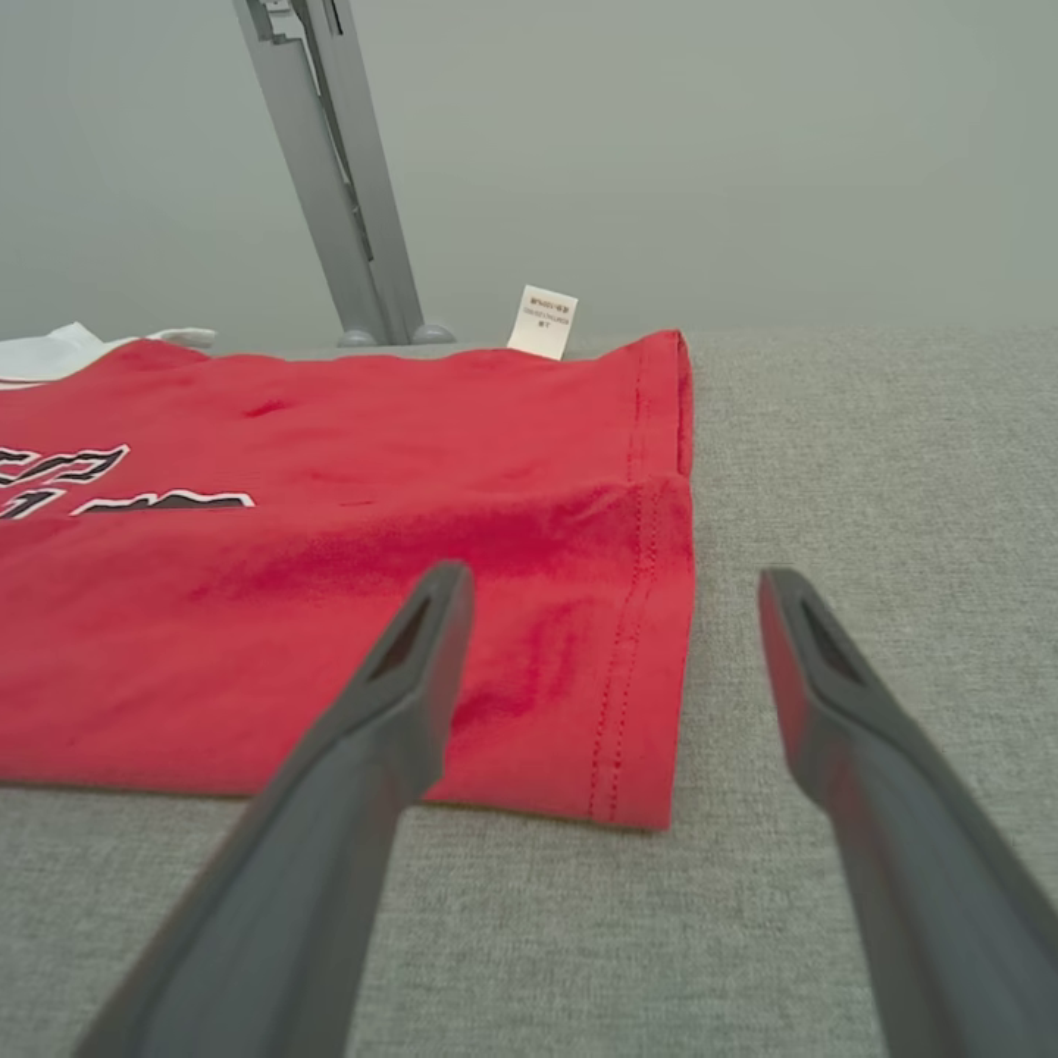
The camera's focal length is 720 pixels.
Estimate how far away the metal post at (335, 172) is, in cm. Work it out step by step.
True size ~ 7.9 cm
Opposite edges: (294, 185), (384, 157)
Apparent size = sqrt((384 - 294)**2 + (185 - 157)**2) = 94 px
Depth = focal length * true size / apparent size = 720 * 7.9 / 94 = 60.5 cm
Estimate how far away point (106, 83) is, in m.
0.531
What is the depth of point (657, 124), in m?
0.551
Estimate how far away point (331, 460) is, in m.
0.272
